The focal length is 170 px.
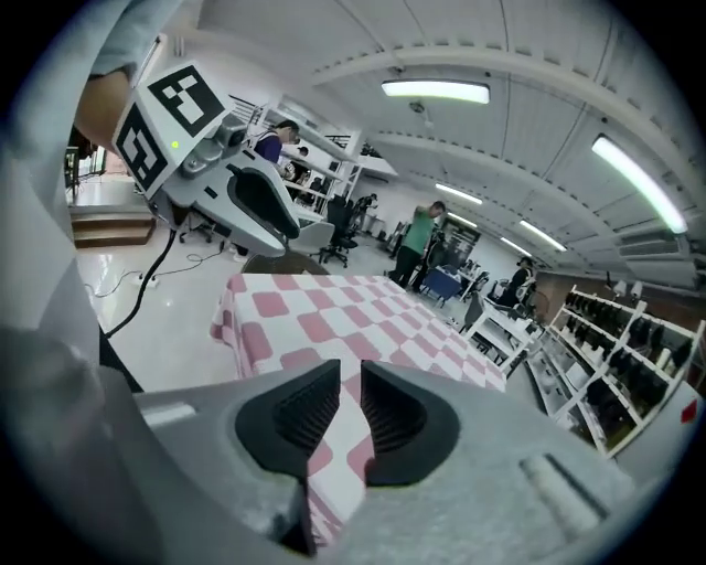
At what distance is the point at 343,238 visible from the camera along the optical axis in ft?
9.215

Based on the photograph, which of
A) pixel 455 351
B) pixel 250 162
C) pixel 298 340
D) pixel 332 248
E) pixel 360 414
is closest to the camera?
pixel 250 162

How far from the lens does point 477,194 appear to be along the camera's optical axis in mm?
3400

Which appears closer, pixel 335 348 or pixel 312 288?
pixel 335 348

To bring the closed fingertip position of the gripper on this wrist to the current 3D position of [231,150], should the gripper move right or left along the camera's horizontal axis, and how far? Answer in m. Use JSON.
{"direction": "left", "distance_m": 0.114}

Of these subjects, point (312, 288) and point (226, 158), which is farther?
point (312, 288)

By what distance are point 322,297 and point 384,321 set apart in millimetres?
198

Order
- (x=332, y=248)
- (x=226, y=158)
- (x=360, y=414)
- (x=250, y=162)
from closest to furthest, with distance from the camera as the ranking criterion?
(x=226, y=158)
(x=250, y=162)
(x=360, y=414)
(x=332, y=248)

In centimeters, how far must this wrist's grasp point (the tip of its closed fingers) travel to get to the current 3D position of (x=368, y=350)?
27.8

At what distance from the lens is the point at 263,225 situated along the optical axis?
148 millimetres

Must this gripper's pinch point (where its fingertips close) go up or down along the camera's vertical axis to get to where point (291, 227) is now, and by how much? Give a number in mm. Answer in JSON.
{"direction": "up", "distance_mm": 114}

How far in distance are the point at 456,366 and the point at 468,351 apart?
162 mm

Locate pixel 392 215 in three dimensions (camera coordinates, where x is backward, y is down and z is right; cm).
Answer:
(-481.0, -194.5, 127.4)

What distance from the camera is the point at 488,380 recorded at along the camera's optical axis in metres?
0.396

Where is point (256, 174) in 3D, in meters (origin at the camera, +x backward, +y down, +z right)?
(-0.147, -0.112, -0.101)

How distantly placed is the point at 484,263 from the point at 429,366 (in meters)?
5.808

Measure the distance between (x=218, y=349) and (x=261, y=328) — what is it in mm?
960

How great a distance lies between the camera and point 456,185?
3.629m

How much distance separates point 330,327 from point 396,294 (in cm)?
42.6

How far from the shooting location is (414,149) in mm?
2935

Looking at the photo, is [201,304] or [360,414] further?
[201,304]

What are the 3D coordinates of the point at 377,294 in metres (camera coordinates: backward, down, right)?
(-0.638, 0.058, 0.106)

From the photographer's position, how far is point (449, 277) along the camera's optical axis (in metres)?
2.868

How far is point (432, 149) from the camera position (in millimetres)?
2443

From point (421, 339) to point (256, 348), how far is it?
45.3cm

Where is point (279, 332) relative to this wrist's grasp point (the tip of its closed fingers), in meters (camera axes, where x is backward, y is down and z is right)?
(-0.196, 0.052, -0.132)

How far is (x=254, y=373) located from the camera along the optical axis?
22.3cm
